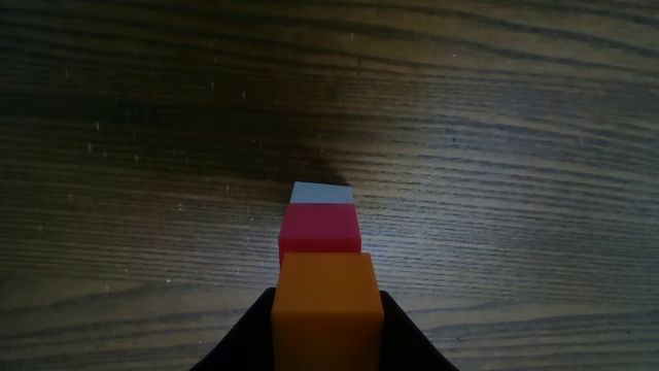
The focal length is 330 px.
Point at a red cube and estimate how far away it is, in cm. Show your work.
Pixel: (320, 229)
Edge pixels: (283, 222), (356, 214)
Apparent size = √((356 - 283)² + (222 - 214)²) = 73 px
Real size ≈ 2.6 cm
Distance from the camera = focal length × real size / apparent size = 330 × 2.6 / 73 = 11.8 cm
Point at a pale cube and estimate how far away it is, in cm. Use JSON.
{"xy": [320, 193], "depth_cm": 14.2}
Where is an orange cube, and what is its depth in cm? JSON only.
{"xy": [324, 299], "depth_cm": 8.1}
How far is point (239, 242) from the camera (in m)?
0.161
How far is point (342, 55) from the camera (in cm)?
13.3
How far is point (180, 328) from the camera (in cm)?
17.8
